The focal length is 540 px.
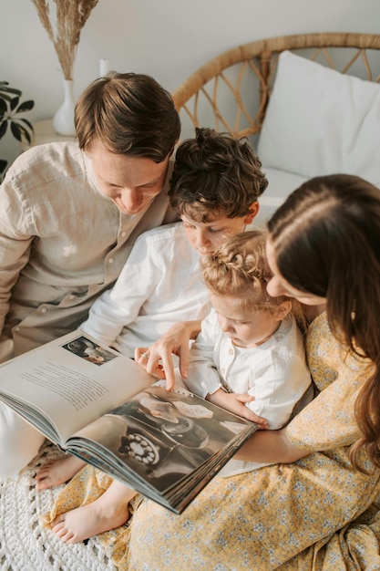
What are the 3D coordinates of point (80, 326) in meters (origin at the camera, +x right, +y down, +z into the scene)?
(-0.27, 0.10, 1.35)

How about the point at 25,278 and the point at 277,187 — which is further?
the point at 277,187

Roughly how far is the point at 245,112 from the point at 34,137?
36.9 inches

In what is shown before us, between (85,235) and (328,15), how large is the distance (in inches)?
63.2

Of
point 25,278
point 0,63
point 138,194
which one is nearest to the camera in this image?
point 138,194

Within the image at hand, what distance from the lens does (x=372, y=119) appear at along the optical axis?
6.37ft

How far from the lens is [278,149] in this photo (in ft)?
7.00

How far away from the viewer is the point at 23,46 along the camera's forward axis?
1.79 metres

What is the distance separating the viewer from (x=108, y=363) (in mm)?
1071

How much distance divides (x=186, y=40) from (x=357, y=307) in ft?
5.51

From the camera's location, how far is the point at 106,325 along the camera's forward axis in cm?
129

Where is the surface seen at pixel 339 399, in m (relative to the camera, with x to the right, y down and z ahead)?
(0.26, 0.20, 0.94)

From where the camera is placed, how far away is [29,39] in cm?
179

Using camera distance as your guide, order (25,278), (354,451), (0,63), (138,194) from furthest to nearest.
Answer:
(0,63)
(25,278)
(138,194)
(354,451)

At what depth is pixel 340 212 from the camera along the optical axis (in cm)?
67

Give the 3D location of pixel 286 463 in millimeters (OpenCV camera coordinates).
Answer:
(182, 335, 1021)

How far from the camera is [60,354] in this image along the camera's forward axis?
42.6 inches

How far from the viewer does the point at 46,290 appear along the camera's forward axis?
1354 millimetres

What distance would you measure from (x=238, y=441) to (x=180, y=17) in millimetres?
1685

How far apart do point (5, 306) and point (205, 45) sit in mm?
1368

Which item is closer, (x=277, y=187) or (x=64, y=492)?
(x=64, y=492)

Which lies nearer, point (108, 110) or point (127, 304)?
point (108, 110)

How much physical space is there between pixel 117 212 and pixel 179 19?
1.12m
